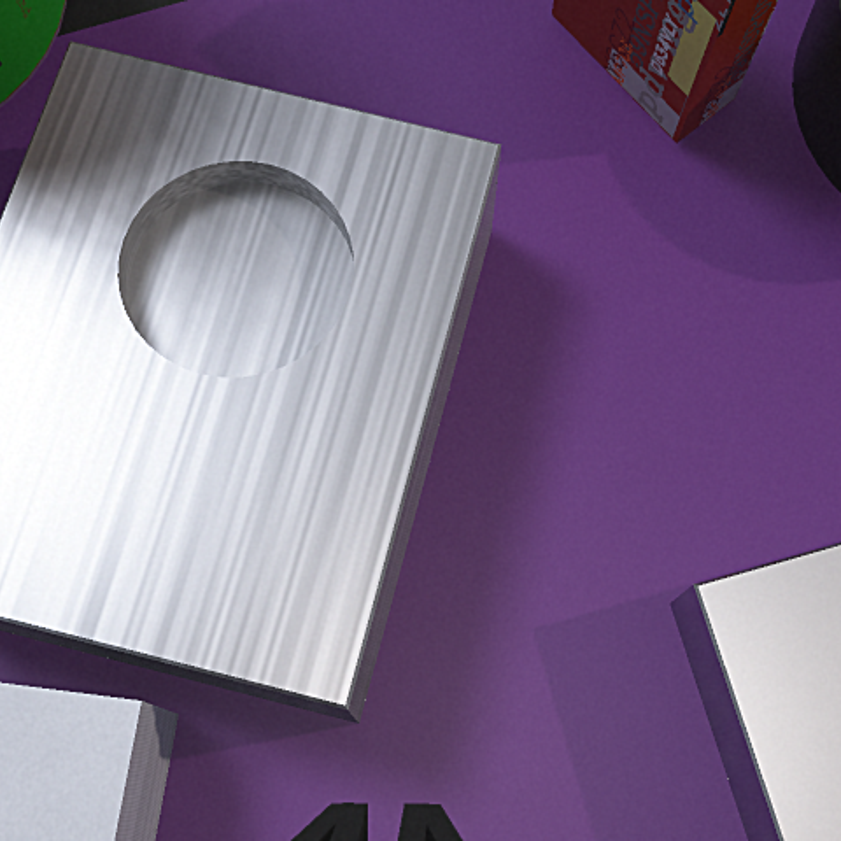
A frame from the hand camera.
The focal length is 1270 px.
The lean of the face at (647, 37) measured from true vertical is 0 degrees.
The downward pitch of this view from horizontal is 73 degrees.
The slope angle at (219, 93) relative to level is 0 degrees.
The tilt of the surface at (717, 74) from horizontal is 90 degrees.
